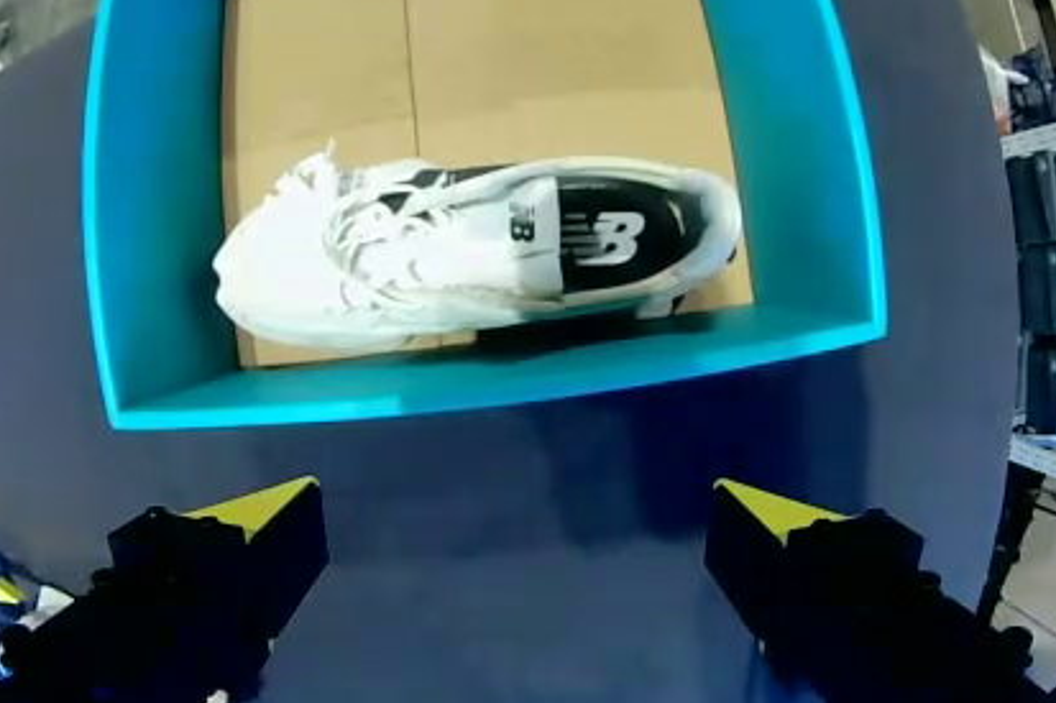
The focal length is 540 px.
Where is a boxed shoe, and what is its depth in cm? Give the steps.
Position in the image: (484, 246)
Opposite edges: (473, 333), (479, 167)
Apparent size = sqrt((479 - 473)^2 + (333 - 167)^2) = 166 px
Physical size: about 7.6 cm
Depth = focal length * physical size / apparent size = 540 * 7.6 / 166 = 24.7 cm
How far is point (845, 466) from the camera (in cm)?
35.0
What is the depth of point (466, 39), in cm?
33.3
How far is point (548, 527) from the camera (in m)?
0.347
